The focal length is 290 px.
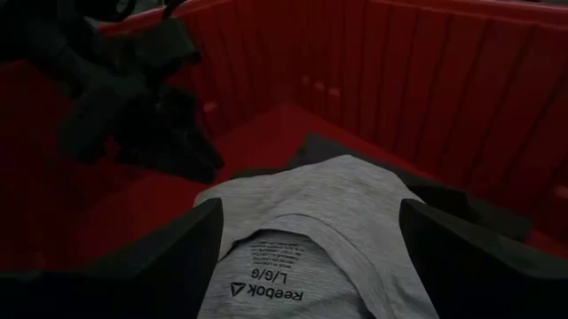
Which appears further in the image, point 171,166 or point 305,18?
point 305,18

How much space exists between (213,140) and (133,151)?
0.243 metres

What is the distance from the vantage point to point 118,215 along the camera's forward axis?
372 mm

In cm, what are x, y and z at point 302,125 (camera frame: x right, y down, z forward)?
(3.1, -5.8, 47.5)

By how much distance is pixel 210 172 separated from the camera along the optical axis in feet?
0.832

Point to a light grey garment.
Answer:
[311,239]

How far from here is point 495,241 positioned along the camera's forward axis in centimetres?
7.0

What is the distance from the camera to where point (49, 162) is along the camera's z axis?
33.4 centimetres

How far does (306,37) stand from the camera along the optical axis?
424 mm

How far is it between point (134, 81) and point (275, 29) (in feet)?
0.997

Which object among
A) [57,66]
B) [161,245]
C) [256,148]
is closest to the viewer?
[161,245]

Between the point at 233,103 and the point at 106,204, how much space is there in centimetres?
23.5

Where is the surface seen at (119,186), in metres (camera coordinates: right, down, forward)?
(-0.230, 0.036, 0.401)

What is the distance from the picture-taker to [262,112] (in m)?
0.510

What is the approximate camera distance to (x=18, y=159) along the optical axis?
0.309 meters

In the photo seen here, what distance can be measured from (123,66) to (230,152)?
0.220 meters

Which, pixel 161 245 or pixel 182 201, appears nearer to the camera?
pixel 161 245

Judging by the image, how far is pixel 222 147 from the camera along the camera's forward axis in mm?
455
